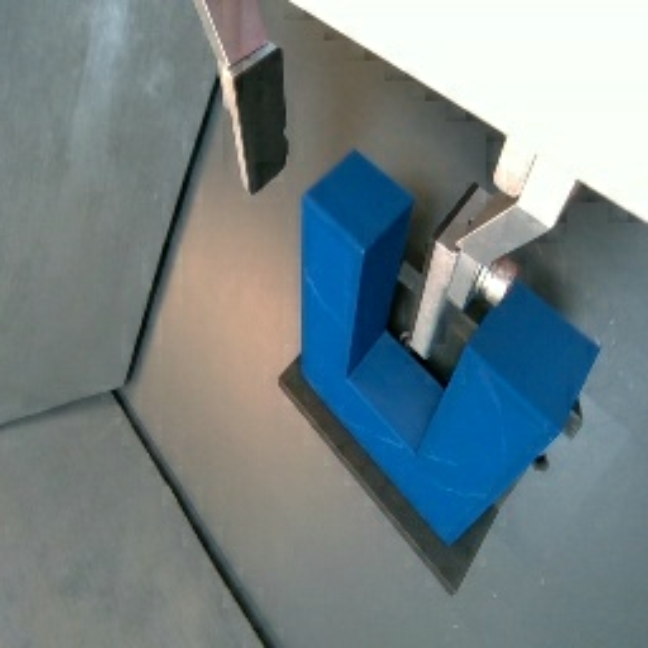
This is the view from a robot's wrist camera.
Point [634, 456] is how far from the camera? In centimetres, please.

Approx. 17 cm.

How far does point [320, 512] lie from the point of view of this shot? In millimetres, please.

Approx. 260 mm.

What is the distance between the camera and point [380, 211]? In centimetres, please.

Approx. 14 cm.

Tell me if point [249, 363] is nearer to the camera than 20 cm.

No.

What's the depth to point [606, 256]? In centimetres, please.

Approx. 17 cm.

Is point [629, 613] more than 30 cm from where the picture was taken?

No.

